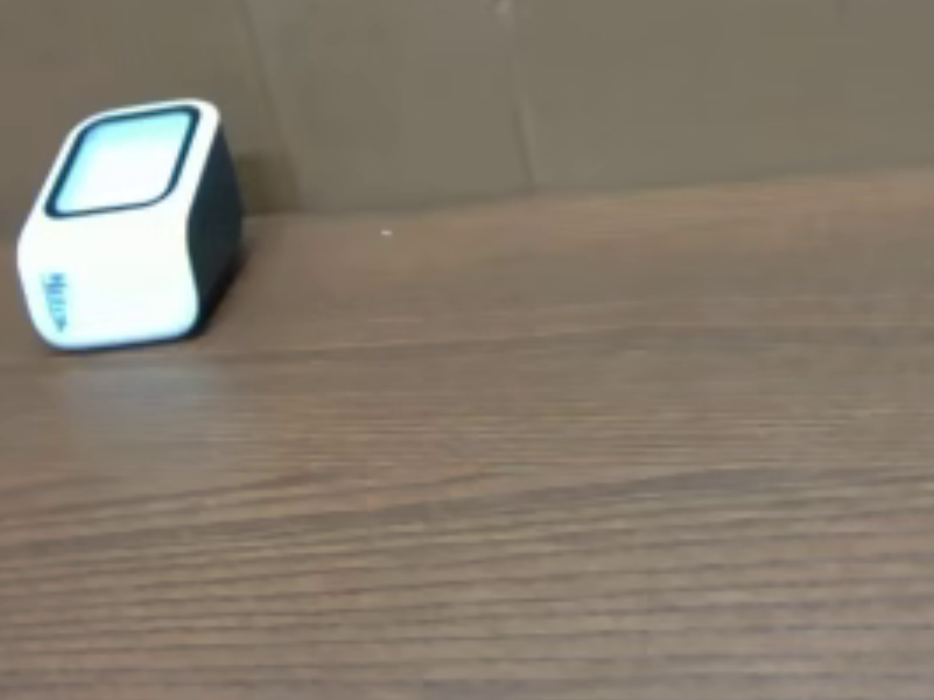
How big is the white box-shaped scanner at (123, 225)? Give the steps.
True size ≈ 11.2 cm
Endpoints: (22, 237), (241, 212)
Size in the image = √((241 − 22)² + (237 − 212)²) = 220 px
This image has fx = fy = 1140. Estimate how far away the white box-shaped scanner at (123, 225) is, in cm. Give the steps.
Depth = focal length × true size / size in the image = 1140 × 11.2 / 220 = 58.0 cm
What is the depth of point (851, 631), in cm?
32.8
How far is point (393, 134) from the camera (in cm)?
66.3
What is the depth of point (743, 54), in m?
0.60
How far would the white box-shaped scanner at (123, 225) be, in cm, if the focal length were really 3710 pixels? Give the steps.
Depth = focal length × true size / size in the image = 3710 × 11.2 / 220 = 188.9 cm
